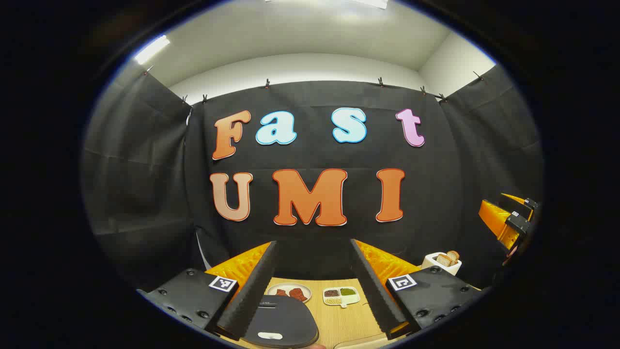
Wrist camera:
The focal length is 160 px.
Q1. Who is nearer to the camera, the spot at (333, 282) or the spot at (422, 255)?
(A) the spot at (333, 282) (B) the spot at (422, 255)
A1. (B) the spot at (422, 255)

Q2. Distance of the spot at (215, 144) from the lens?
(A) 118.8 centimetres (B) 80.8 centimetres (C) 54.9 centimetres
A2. (B) 80.8 centimetres

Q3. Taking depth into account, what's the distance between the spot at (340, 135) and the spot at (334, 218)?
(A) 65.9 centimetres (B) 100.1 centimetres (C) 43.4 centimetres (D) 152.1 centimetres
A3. (C) 43.4 centimetres

